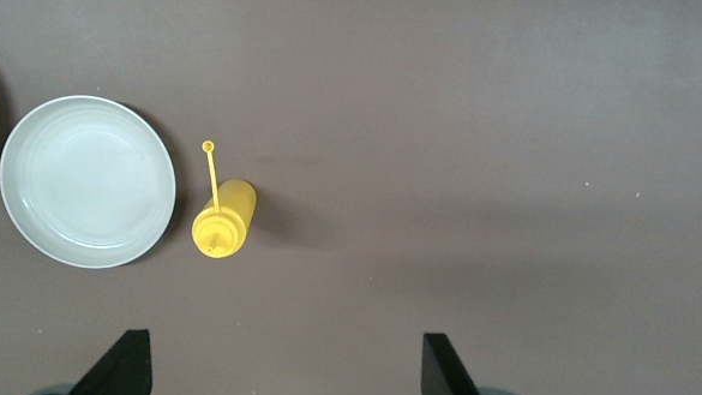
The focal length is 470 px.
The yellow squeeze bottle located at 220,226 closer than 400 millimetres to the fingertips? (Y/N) Y.
